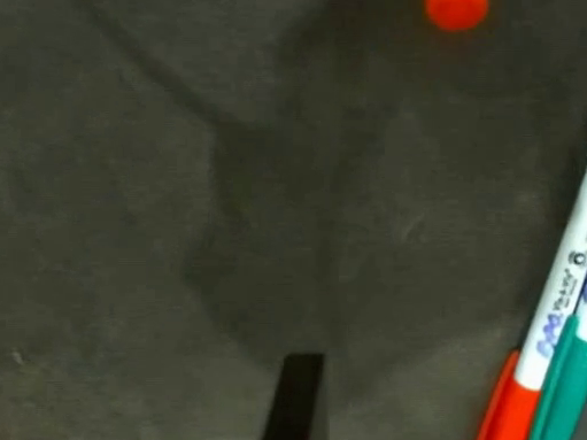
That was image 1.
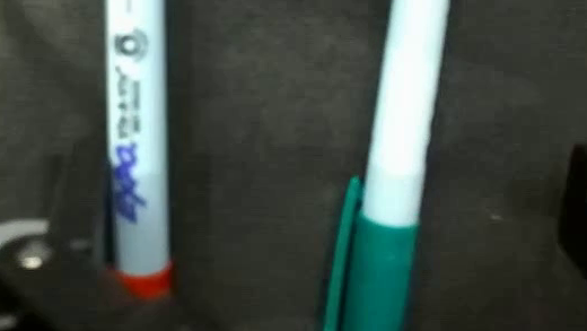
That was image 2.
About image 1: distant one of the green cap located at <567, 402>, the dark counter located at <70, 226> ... The dark counter.
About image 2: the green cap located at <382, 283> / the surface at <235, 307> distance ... 3.2 cm.
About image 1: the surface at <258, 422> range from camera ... 29.0 cm.
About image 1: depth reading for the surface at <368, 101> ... 25.0 cm.
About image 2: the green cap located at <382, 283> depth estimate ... 16.2 cm.
